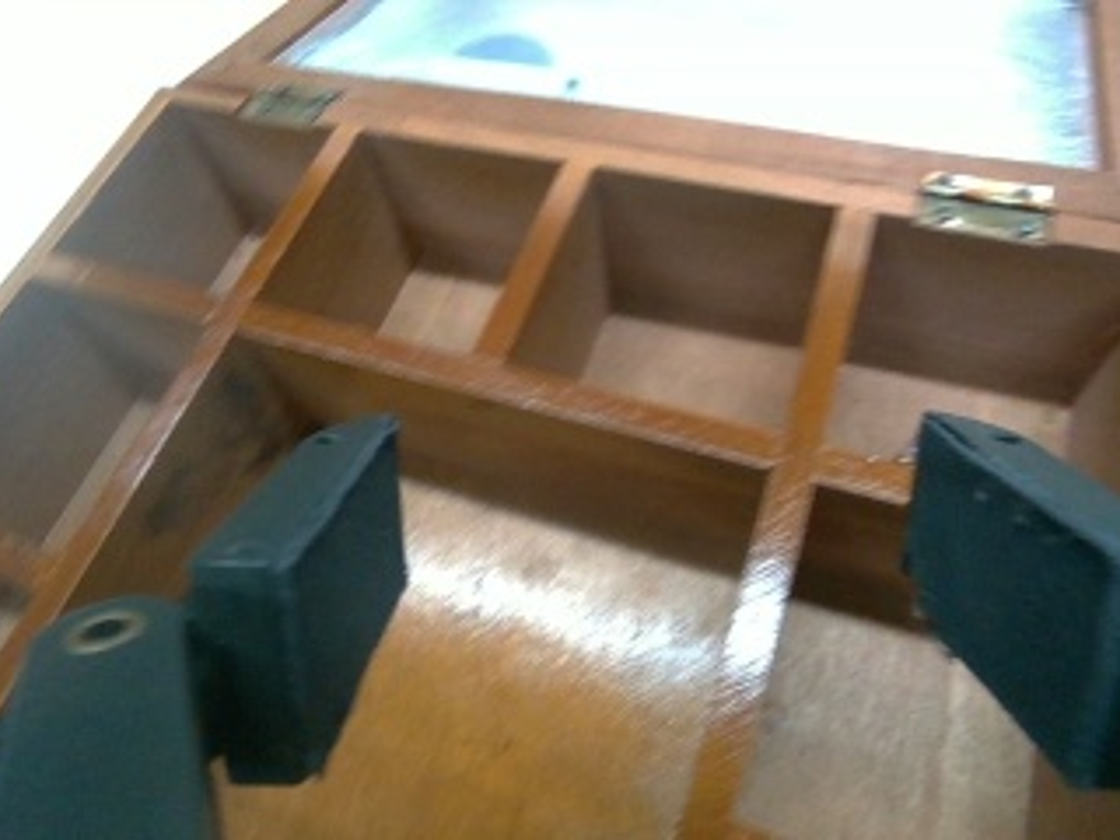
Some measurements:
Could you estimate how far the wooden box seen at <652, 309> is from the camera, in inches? roughly 8.3 in
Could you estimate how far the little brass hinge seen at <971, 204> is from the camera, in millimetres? roughly 158 mm
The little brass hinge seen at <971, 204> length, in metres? roughly 0.026 m
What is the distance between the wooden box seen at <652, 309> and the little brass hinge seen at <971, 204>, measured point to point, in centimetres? roughly 8.3 cm
